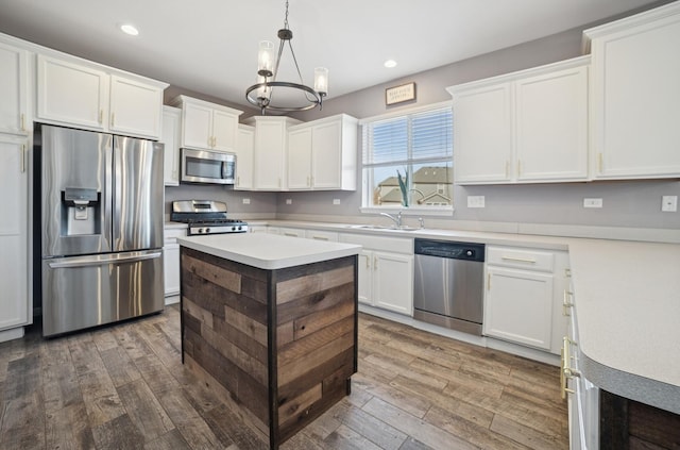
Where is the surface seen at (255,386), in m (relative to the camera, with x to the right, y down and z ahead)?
(-0.43, 0.82, 1.57)

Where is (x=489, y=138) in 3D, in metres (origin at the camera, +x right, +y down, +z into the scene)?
(1.34, -0.77, 2.77)

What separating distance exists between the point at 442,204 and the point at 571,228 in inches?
47.8

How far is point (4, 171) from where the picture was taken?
98.3 inches

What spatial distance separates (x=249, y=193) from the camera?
4980 mm

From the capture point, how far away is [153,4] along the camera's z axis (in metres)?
2.43

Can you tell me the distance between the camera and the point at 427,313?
2.88m

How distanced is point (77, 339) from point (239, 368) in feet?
6.62

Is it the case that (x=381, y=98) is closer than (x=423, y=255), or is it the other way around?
(x=423, y=255)

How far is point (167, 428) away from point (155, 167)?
8.13 feet

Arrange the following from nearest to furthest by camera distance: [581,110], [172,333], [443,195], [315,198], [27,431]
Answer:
[27,431] → [581,110] → [172,333] → [443,195] → [315,198]

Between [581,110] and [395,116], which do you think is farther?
[395,116]

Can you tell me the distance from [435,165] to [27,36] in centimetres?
427

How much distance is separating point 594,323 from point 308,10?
2.75 meters

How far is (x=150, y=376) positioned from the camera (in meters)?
2.11

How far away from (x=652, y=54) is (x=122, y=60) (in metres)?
4.70

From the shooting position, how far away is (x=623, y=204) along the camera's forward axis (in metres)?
2.40

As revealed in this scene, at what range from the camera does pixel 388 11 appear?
2.47 meters

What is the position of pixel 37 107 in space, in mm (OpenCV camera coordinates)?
(-2576, -996, 2627)

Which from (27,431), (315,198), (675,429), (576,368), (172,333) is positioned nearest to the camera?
(675,429)

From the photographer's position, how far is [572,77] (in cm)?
237

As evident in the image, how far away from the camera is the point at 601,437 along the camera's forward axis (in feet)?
1.71

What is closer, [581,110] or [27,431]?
[27,431]
